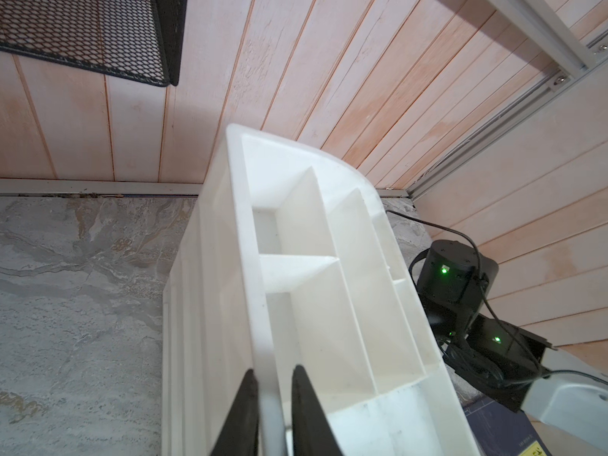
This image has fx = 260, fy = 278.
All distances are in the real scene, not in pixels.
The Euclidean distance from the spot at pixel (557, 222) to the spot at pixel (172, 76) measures 0.74 m.
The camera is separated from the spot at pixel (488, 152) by 0.66 m.
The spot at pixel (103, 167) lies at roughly 0.34 m from the camera.
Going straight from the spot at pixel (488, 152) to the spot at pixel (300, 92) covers 0.52 m.
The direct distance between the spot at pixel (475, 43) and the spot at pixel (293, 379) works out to 0.54 m.
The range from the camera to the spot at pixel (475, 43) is 0.43 m.
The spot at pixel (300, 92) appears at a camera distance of 0.38 m.
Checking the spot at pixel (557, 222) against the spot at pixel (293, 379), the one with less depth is the spot at pixel (293, 379).
